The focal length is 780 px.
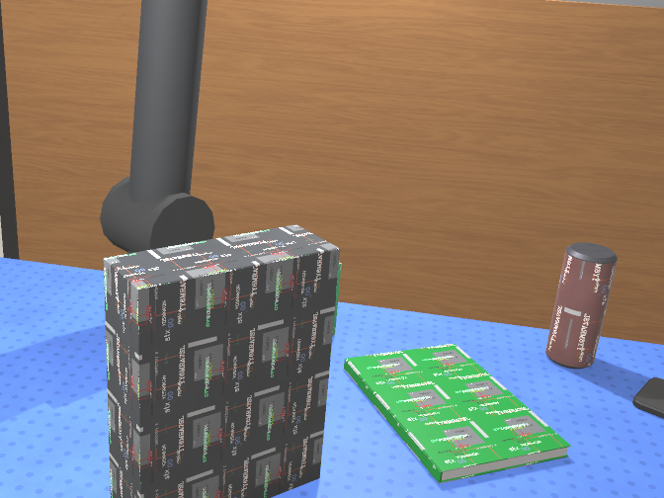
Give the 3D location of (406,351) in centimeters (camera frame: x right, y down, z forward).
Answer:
(8.2, 11.3, 86.5)

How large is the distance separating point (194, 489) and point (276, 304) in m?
0.154

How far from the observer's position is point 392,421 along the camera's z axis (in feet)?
2.445

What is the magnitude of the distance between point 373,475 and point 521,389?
23.2 centimetres

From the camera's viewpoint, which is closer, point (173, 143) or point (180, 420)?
point (180, 420)

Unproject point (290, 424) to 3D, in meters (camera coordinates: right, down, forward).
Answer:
(-0.034, 0.139, 0.620)

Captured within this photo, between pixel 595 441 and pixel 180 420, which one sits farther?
pixel 595 441

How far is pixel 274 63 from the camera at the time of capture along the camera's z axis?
1050mm

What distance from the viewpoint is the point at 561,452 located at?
28.55 inches

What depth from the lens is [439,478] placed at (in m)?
0.673

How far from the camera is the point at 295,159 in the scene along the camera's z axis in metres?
1.093

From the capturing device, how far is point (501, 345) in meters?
0.925

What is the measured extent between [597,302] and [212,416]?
1.551ft

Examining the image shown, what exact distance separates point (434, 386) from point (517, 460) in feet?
0.400

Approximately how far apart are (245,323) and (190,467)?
0.384ft

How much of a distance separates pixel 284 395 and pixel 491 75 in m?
0.587

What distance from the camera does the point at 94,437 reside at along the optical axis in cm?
69.0

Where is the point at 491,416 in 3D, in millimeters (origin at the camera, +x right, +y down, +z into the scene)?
(152, 160, 757)

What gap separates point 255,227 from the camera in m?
1.137

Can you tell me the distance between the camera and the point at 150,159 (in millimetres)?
775
